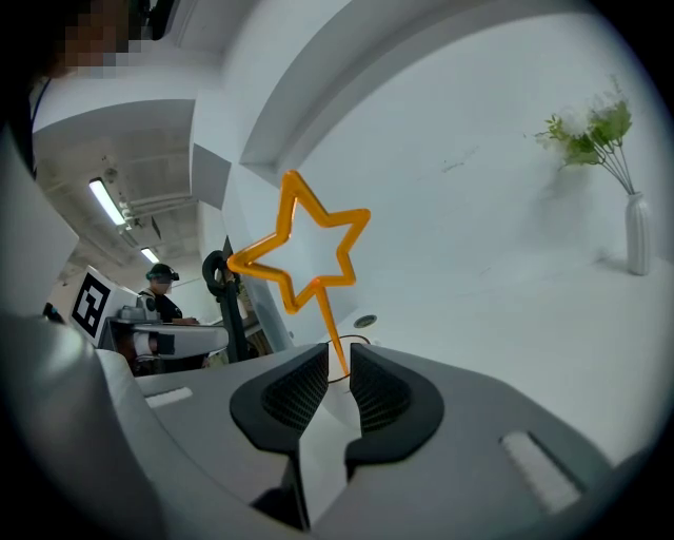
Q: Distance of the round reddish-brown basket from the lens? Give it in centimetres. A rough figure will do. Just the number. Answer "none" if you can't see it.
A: none
